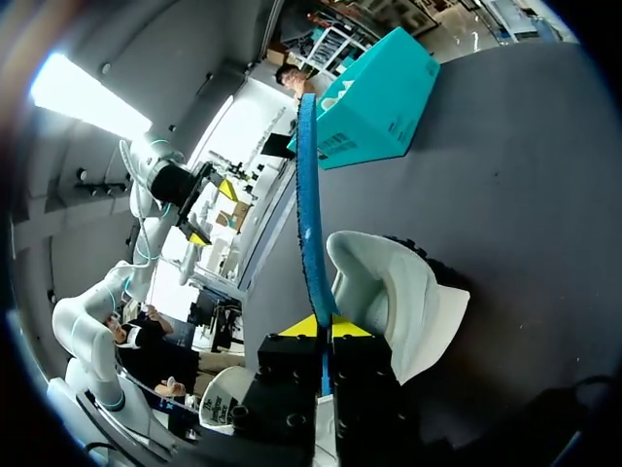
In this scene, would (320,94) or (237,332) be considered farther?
(237,332)

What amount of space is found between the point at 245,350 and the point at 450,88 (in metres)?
0.89

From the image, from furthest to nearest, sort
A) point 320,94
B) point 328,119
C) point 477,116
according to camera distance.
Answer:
point 320,94
point 328,119
point 477,116

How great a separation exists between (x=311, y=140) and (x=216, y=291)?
224.7cm

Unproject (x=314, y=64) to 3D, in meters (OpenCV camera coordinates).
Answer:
(-0.222, -3.250, 2.762)

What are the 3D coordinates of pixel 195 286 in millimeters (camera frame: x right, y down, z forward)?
(-1327, 477, 1733)

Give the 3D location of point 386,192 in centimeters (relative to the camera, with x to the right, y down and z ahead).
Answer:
(9.4, -7.4, 30.5)

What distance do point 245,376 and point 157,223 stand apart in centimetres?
55.4

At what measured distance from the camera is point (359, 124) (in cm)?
27.8

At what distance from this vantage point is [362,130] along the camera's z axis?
29.2 centimetres

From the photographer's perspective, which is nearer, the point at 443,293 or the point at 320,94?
the point at 443,293

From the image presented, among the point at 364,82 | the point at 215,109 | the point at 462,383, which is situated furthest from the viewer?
the point at 215,109

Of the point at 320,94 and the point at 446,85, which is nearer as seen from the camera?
the point at 446,85

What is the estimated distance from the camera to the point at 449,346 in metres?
0.13

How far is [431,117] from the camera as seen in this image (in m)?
0.27

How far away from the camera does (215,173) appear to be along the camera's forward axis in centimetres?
30.3

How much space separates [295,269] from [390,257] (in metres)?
0.38

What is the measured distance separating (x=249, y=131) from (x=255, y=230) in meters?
3.68

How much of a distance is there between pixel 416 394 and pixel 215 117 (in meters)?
5.13

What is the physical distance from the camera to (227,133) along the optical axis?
379.9cm

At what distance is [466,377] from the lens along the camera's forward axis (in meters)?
0.11

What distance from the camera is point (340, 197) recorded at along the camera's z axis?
437 millimetres

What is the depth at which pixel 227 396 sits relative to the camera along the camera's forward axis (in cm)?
9.4
